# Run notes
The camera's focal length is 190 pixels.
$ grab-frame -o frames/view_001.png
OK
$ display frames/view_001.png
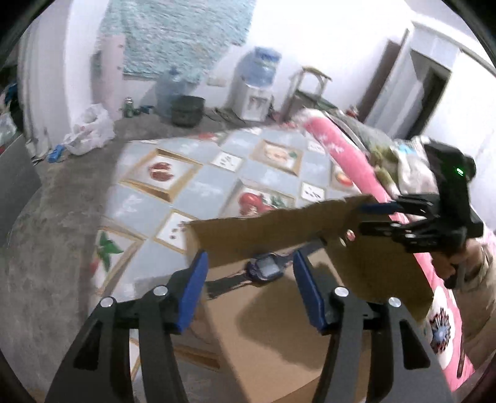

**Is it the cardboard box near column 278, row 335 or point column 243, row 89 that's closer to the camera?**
the cardboard box near column 278, row 335

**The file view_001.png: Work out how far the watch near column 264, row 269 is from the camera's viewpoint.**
approximately 9.6 inches

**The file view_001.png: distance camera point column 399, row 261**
approximately 8.8 inches

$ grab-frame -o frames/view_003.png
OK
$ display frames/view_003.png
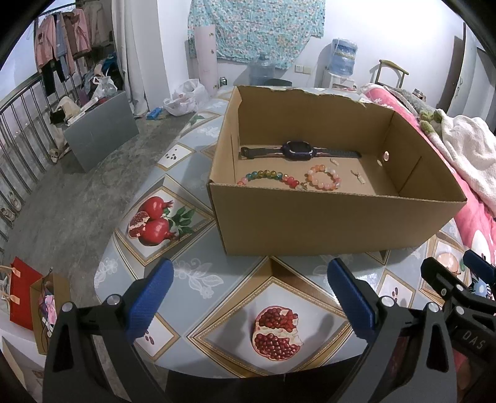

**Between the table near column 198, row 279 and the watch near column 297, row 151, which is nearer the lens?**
the table

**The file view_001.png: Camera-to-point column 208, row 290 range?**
approximately 8.9 inches

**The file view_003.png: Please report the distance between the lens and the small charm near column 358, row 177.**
approximately 11.0 inches

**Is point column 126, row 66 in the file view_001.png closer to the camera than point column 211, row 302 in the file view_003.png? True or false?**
false

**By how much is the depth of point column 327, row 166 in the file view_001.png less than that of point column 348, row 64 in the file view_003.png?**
27.8 inches

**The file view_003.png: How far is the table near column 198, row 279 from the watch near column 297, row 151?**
approximately 9.6 inches

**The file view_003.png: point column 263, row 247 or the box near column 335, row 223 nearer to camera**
the box near column 335, row 223

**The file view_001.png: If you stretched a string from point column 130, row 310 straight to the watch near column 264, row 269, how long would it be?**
approximately 7.9 inches

